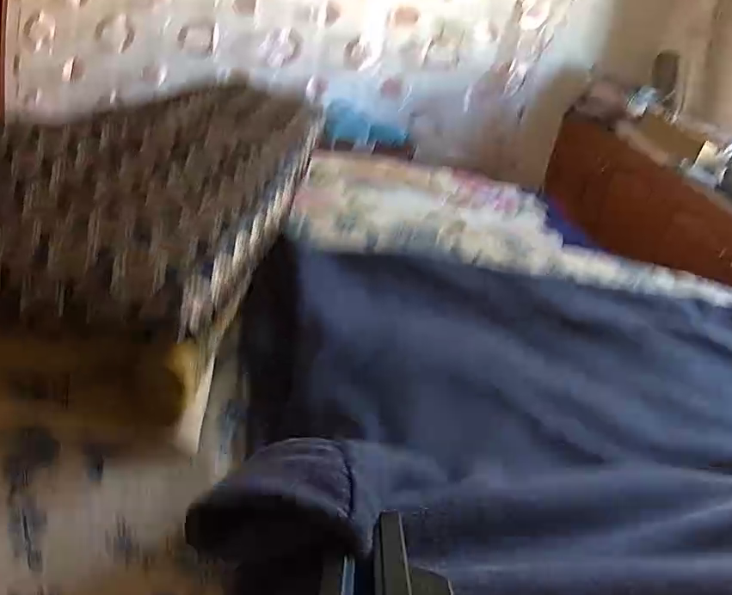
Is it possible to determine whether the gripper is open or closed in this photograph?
The gripper's state cannot be determined with certainty, as only a dark part of it is visible at the bottom edge.
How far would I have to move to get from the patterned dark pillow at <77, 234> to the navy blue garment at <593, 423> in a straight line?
243 mm
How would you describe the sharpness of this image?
The image is noticeably blurred, particularly on the left side, which suggests camera motion.
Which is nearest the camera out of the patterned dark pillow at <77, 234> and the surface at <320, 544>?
the surface at <320, 544>
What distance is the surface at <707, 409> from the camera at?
285 mm
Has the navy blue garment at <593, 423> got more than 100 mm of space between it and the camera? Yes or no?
yes
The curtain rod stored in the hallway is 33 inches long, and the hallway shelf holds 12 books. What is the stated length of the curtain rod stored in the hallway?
33 inches
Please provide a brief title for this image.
Dark Blue Fabric in a Cluttered Room
